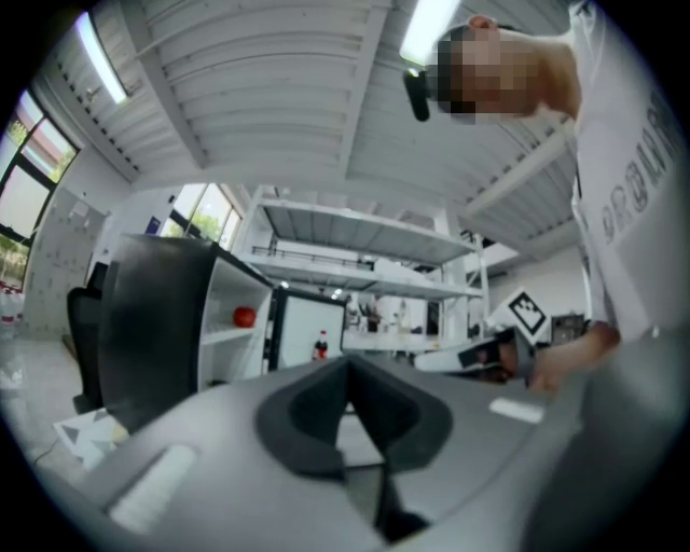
Estimate the camera's range to the surface at 416,314.
(1) 2.07 m
(2) 1.14 m
(3) 3.76 m
3
Along the viewing direction, how far away is the surface at 374,249?
(1) 3.30 m
(2) 1.65 m
2
ok so the surface at 388,277 and the surface at 265,233, which one is further away from the camera in this shot
(1) the surface at 388,277
(2) the surface at 265,233
2
Say which is more distant from the camera: the surface at 458,248 or the surface at 373,347.
(1) the surface at 458,248
(2) the surface at 373,347
1
What's the z-distance of the surface at 381,140 from the camera?
(1) 0.21 m
(2) 0.39 m
(3) 1.38 m
(4) 0.73 m
3
